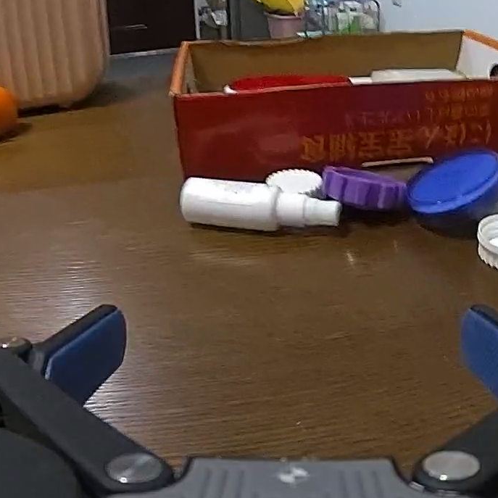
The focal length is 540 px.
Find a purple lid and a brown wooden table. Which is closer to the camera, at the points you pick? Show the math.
Purple lid: pixel (364, 186), depth: about 32.7 cm
Brown wooden table: pixel (284, 273), depth: about 29.6 cm
Comparison: 29.6 < 32.7
Answer: brown wooden table
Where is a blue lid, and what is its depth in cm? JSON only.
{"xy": [456, 190], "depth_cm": 32.4}
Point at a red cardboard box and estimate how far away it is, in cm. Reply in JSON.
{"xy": [371, 135], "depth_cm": 39.6}
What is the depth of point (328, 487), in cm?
5.3
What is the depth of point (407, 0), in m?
1.931
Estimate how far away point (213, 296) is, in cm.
27.7
